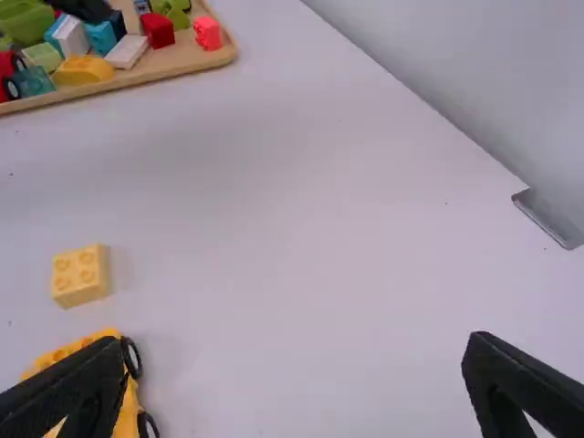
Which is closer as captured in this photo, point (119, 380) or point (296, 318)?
point (119, 380)

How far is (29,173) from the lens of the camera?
34.0 cm

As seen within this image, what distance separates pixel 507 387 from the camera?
0.249 ft

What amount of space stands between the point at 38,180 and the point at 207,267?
19.8cm

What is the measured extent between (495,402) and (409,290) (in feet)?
0.629

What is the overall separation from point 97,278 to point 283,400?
0.503 ft

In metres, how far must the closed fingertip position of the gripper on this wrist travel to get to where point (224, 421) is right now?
0.152

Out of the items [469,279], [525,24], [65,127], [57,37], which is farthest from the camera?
[57,37]

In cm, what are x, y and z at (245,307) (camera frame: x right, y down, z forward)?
(-3.4, 6.1, 25.9)

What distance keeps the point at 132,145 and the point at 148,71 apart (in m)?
0.123

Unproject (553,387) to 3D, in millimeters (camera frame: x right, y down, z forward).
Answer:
(47, 30, 64)

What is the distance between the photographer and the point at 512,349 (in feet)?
0.259

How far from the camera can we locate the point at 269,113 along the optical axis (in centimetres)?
40.1

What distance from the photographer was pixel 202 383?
0.746 feet

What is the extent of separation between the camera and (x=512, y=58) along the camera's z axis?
33.5 cm

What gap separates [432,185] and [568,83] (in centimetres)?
13.6

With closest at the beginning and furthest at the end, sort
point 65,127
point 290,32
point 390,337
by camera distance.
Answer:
point 390,337 < point 65,127 < point 290,32

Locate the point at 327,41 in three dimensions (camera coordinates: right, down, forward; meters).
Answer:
(0.048, -0.259, 0.507)

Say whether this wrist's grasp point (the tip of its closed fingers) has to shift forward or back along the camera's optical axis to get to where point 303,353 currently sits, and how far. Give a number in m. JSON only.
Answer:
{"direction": "forward", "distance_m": 0.145}

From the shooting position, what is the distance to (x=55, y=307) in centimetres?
25.7

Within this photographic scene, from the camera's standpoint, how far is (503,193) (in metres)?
0.331

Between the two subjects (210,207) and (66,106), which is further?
(66,106)

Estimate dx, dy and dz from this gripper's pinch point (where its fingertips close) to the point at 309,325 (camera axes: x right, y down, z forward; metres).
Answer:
(0.011, 0.037, 0.157)

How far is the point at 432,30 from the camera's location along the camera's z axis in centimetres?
40.7

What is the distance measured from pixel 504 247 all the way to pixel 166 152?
1.057ft

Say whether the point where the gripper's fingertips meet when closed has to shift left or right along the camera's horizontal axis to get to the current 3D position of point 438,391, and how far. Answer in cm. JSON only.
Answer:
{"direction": "right", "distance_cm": 9.2}

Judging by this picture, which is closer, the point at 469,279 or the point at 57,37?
the point at 469,279
